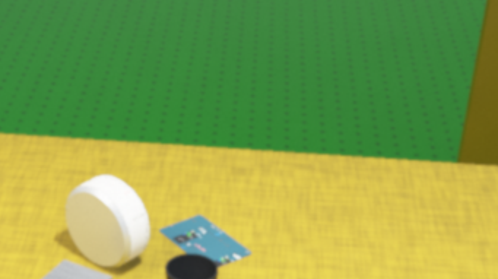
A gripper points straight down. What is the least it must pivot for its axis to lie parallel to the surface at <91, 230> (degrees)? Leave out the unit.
0

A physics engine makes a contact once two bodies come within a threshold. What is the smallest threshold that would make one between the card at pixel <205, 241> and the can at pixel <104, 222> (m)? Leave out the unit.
0.05

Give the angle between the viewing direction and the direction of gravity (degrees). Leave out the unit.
62

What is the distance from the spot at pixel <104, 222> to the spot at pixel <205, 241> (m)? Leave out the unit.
0.12

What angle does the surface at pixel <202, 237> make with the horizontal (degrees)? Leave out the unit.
0

